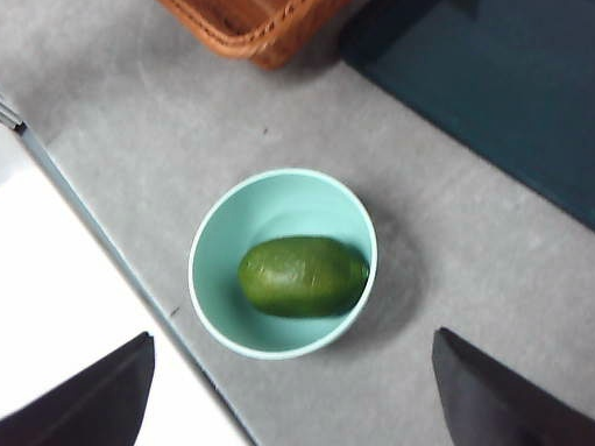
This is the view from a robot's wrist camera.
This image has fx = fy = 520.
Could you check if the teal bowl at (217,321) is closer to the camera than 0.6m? yes
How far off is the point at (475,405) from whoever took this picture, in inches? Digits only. 3.9
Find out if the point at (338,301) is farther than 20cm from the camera yes
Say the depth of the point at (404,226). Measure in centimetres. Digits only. 36.5
